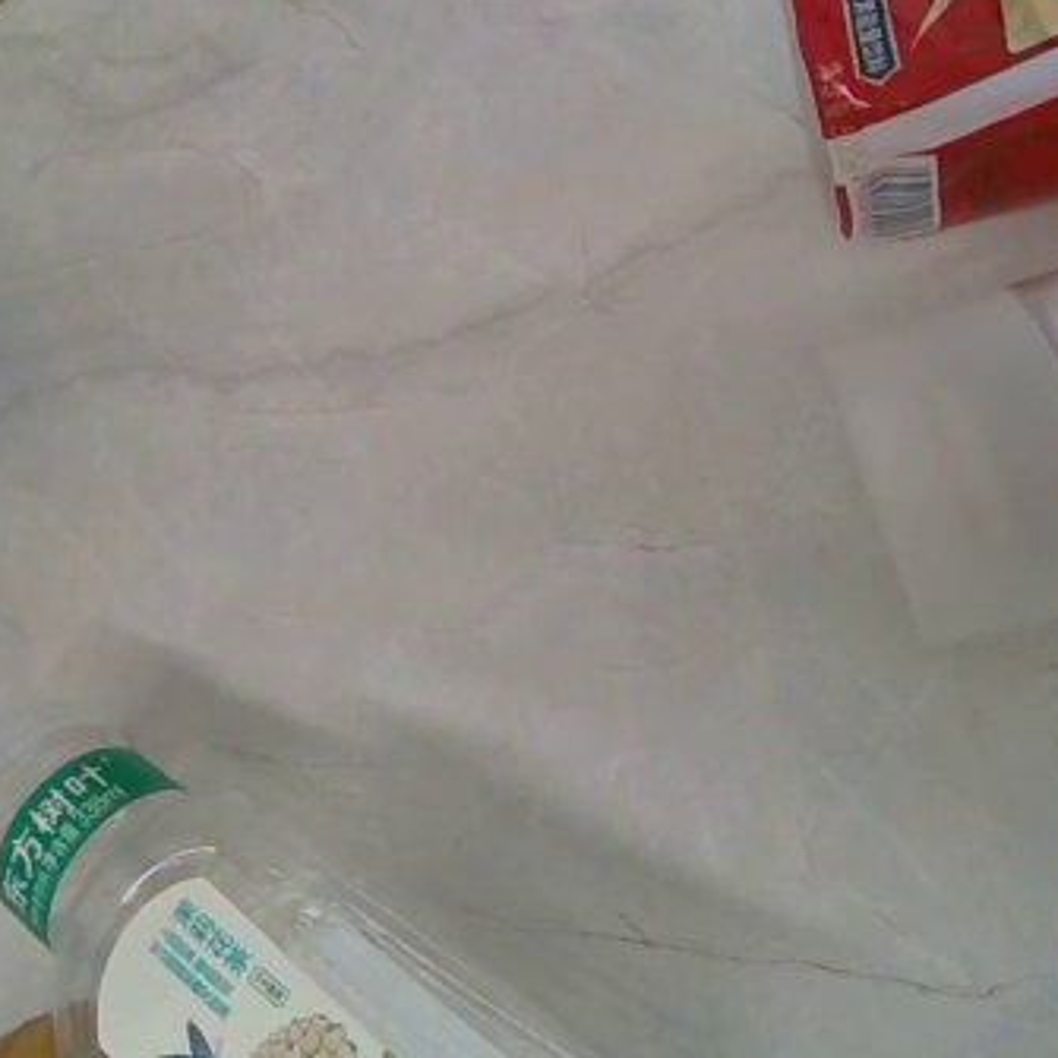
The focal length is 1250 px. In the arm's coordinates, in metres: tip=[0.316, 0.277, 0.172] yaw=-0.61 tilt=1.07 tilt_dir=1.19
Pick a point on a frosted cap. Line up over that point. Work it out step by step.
Frosted cap: pixel (980, 456)
Where the gripper would land: (786, 1051)
Offset right in the image ≈ 0.052 m
Offset up in the image ≈ 0.081 m
Image right, in the arm's axes = (cos(yaw), sin(yaw)) = (cos(-0.61), sin(-0.61)) = (0.820, -0.573)
Image up, in the arm's axes = (-sin(yaw), cos(yaw)) = (0.573, 0.820)
Move = offset right × image right + offset up × image up = 0.052 × (0.820, -0.573) + 0.081 × (0.573, 0.820) = (0.089, 0.037) m
Target = tip + move = (0.316, 0.277) + (0.089, 0.037) = (0.405, 0.314) m
Length of the move = √(0.089² + 0.037²) = 0.096 m
Lined up before the move (within 0.02 m)? 0.096 ≥ 0.02, so no
